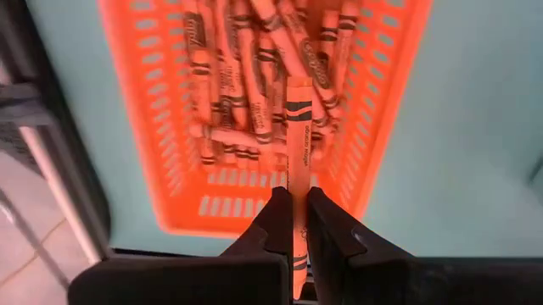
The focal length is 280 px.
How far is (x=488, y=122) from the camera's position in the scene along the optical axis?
181 mm

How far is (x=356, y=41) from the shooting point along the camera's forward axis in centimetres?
14.4

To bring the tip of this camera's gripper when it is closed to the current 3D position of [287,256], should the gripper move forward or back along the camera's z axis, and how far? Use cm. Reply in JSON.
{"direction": "back", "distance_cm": 5.0}

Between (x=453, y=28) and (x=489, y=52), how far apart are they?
2.8 cm

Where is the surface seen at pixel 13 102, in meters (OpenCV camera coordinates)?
(-0.154, -0.031, 0.161)

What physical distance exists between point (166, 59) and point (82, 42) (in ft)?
0.221

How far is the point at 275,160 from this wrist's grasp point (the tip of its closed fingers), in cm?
7.4

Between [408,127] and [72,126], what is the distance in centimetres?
23.2

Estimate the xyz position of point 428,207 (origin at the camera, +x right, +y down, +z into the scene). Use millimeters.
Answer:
(129, 44, 226)

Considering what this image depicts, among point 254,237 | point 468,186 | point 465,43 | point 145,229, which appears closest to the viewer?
point 254,237

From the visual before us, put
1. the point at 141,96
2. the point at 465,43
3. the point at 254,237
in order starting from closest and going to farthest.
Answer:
the point at 254,237
the point at 141,96
the point at 465,43

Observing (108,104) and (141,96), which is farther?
(108,104)

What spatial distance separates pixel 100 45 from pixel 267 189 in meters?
0.137

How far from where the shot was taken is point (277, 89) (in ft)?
0.517

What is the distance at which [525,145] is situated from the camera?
0.188 metres

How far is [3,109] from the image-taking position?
0.160m

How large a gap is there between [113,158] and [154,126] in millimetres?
98

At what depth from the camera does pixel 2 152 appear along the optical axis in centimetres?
21.8

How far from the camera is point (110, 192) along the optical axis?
9.05 inches

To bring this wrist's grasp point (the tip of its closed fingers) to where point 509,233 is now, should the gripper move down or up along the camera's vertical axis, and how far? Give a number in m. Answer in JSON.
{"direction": "down", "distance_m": 0.049}

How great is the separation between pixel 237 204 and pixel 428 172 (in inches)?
5.68

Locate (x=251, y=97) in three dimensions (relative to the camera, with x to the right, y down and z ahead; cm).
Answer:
(-1.3, -3.3, 15.6)

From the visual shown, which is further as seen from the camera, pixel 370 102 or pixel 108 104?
pixel 108 104

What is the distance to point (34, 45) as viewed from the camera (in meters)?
0.157

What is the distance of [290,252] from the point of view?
0.200ft

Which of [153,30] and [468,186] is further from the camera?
[468,186]

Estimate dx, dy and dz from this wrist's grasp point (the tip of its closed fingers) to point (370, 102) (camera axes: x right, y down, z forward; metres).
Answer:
(0.036, -0.045, 0.022)
